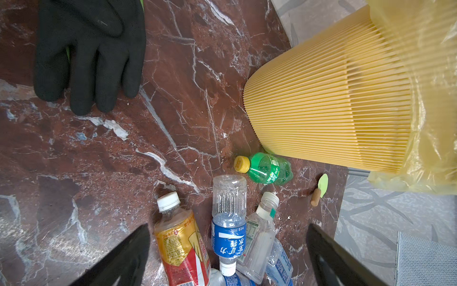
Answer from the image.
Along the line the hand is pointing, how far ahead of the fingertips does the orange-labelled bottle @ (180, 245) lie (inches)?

2.9 in

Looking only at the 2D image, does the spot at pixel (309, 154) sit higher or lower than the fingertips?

Higher

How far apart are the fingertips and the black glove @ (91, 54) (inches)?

9.2 in

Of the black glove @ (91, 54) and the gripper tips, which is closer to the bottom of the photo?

The gripper tips

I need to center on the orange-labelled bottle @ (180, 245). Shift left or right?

Left

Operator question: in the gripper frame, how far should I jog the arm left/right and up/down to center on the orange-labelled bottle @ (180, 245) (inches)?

Left: 2.4 in and down: 4.9 in

